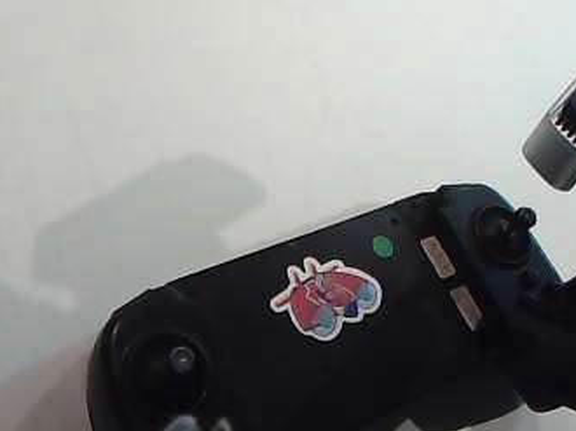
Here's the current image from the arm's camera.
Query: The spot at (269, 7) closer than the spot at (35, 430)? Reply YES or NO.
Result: NO
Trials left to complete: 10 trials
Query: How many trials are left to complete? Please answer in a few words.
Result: 10 trials
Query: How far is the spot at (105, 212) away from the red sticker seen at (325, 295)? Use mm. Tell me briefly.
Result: Estimated: 100 millimetres.
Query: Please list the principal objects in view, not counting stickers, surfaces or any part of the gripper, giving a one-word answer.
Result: Controller
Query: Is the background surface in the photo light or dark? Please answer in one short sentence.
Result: The background surface is light.
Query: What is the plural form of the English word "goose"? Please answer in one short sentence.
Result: The plural form of "goose" is "geese".
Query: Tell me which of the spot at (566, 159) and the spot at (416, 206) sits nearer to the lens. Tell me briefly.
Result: The spot at (566, 159), by the look of it.
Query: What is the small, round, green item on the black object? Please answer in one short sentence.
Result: It appears to be a round sticker.
